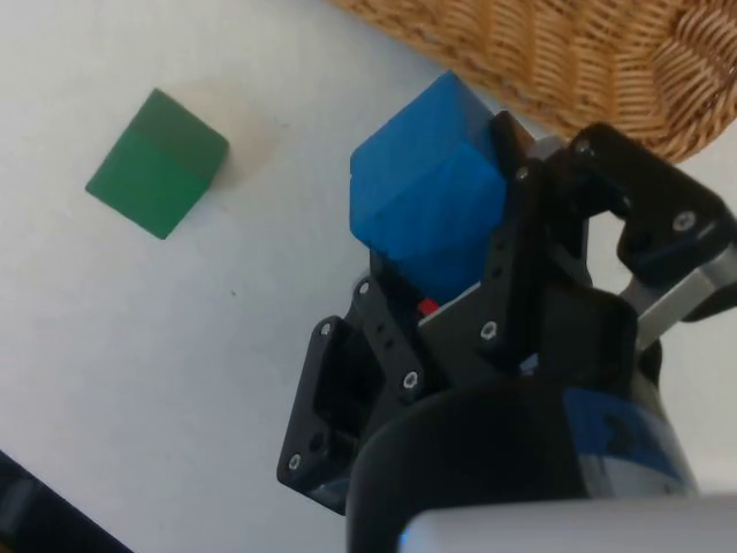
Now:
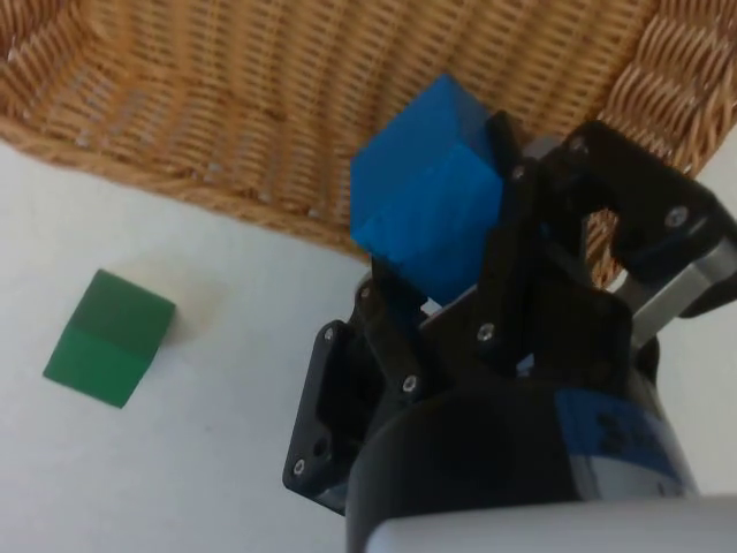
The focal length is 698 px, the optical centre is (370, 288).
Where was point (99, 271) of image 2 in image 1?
[155, 90]
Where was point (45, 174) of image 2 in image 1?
out of view
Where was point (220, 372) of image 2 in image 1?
[259, 230]
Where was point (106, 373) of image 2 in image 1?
[156, 195]
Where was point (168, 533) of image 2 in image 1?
[163, 413]
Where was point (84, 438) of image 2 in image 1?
[97, 291]
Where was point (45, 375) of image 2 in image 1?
[88, 190]
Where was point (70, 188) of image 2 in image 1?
out of view
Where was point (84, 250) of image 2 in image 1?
[145, 64]
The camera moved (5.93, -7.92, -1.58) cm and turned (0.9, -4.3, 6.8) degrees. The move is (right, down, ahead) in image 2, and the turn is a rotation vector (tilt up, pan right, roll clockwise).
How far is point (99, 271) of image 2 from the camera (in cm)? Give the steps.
Same point in image 1: (155, 90)
Lens distortion: small
Without the rotation = (155, 90) rotated by (-0.9, 4.3, -6.8) degrees = (191, 129)
Disparity in y = 129 − 271 = -142 px
Pixels from centre = 129 − 288 = -159 px
Depth = (focal length × move down − pixels from centre × move ahead) / disparity = (698 × (-7.92) − (-159) × (-1.58)) / (-142) = (-5528.16 − 251.22) / (-142) = -5779.38 / (-142) = 40.7 cm
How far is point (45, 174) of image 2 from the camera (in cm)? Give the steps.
Same point in image 1: out of view, so can't triangulate
Depth ≈ 37.6 cm
